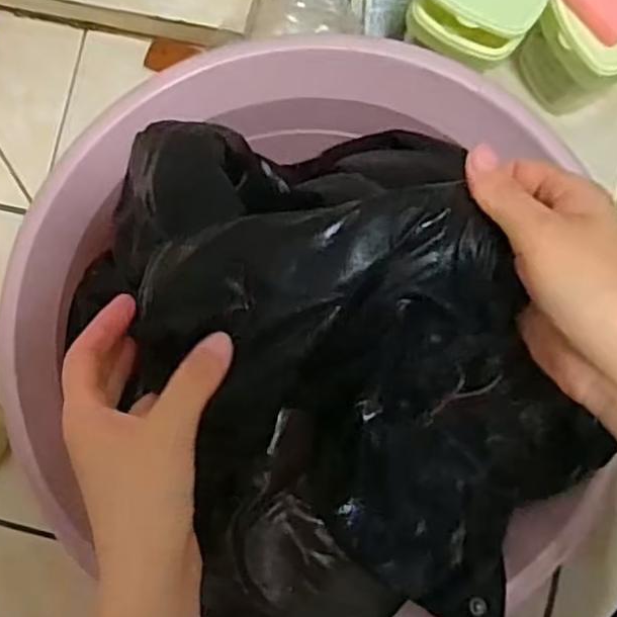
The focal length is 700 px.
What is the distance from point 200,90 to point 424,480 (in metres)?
0.333

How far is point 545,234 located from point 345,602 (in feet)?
0.919

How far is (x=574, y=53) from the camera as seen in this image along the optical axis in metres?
0.634

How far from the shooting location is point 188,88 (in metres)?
0.545

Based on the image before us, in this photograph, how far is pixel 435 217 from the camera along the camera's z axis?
13.31 inches

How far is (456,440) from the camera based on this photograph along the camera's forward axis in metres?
0.424

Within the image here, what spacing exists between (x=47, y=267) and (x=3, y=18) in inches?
14.32

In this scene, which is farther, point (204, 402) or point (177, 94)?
point (177, 94)

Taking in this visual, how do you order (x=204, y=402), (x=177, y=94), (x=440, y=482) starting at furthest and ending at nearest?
(x=177, y=94) → (x=440, y=482) → (x=204, y=402)

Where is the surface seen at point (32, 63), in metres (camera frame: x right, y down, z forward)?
(-0.291, -0.257, 0.718)

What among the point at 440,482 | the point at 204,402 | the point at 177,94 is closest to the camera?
the point at 204,402

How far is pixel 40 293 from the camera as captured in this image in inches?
20.19

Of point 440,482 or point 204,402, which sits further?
point 440,482

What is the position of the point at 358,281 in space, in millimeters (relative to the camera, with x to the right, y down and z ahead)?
(22, -12, 343)

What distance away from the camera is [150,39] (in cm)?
71.1

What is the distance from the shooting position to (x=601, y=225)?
32.5cm

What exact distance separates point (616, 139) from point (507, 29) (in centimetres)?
19.6

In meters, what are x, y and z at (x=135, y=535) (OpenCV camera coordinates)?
(-0.072, 0.094, 0.280)

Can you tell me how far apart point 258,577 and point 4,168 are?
1.596 feet

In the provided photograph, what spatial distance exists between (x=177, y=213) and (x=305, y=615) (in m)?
0.272

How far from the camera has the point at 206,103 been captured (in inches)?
21.73

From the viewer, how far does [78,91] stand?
2.343 ft
